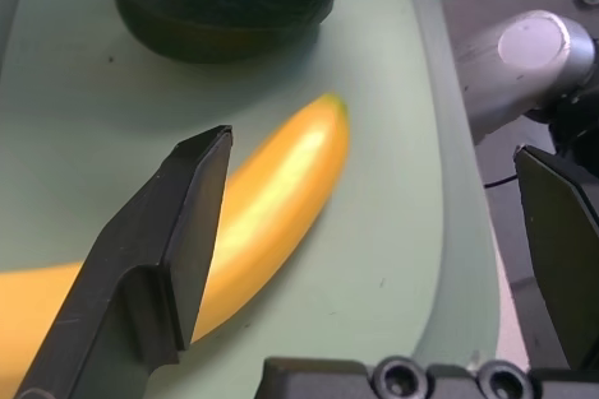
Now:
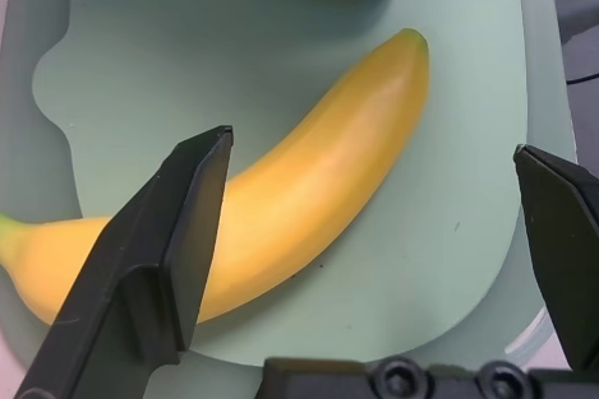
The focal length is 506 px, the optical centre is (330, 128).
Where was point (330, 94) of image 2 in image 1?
[257, 150]
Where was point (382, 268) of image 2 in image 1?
[311, 325]
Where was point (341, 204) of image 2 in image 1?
[267, 250]
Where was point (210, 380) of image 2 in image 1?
out of view
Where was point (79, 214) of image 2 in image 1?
out of view
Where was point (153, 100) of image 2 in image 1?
[79, 158]
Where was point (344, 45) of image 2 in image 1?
[271, 111]
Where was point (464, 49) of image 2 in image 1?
[382, 116]
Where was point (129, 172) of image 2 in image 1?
[46, 230]
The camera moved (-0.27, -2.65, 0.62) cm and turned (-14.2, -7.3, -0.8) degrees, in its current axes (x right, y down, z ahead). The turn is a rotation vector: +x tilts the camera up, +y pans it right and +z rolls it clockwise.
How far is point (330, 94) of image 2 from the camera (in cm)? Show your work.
Same point in image 1: (257, 150)
Lens distortion: small
Without the rotation = (257, 150) rotated by (14.2, 7.3, 0.8) degrees = (322, 23)
Parallax in y = 23 - 94 = -71 px
Pixels from centre = 23 - 128 = -105 px
Depth = (focal length * move down - pixels from centre * move ahead) / parallax = (506 * (-2.65) - (-105) * 0.62) / (-71) = (-1340.9 - (-65.1)) / (-71) = -1275.8 / (-71) = 18.0 cm
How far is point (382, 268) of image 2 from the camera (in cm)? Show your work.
Same point in image 1: (311, 325)
Lens distortion: small
Without the rotation = (311, 325) rotated by (14.2, 7.3, 0.8) degrees = (373, 191)
Parallax in y = 191 - 268 = -77 px
Pixels from centre = 191 - 128 = 63 px
Depth = (focal length * move down - pixels from centre * move ahead) / parallax = (506 * (-2.65) - 63 * 0.62) / (-77) = (-1340.9 - 39.06) / (-77) = -1379.96 / (-77) = 17.9 cm
